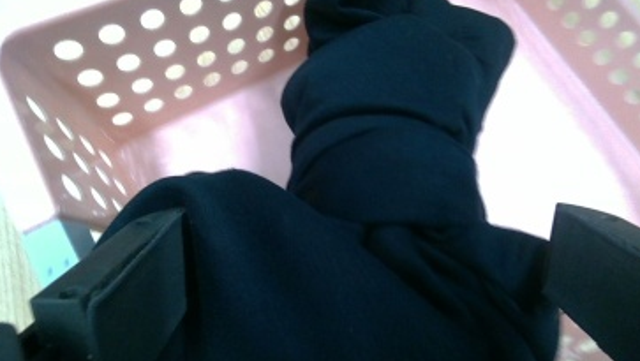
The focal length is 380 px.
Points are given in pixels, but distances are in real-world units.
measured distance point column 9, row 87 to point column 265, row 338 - 4.2 inches
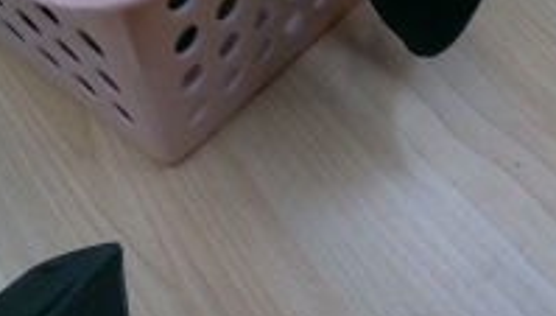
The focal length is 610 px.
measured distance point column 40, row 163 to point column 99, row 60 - 2.3 inches
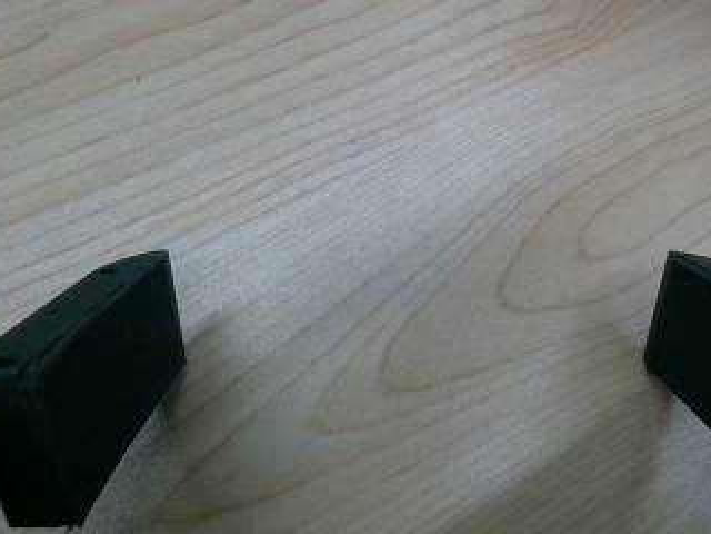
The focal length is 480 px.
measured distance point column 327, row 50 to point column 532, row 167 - 3.1 inches
